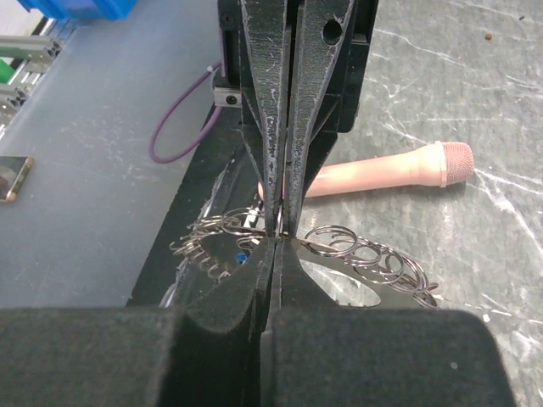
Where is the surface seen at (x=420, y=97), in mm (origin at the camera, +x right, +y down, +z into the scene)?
(189, -134, 457)

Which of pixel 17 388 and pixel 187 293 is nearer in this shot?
pixel 17 388

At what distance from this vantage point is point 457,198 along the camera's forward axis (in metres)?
0.39

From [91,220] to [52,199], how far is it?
0.287 feet

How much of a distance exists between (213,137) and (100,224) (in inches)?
7.48

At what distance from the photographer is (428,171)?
373 mm

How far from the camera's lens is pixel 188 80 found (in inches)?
22.74

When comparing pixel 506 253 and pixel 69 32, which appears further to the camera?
pixel 69 32

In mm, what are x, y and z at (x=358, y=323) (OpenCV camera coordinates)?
(8, 11, 32)

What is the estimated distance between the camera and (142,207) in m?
0.49

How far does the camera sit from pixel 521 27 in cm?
46.3

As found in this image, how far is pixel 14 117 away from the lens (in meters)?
0.66

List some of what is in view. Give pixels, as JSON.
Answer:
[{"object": "keyring", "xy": [366, 253]}]

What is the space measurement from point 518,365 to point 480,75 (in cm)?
33.7

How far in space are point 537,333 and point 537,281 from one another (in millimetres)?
49

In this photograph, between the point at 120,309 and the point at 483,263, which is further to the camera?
the point at 483,263

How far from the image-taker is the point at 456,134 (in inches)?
16.65

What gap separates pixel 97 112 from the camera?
23.82 inches
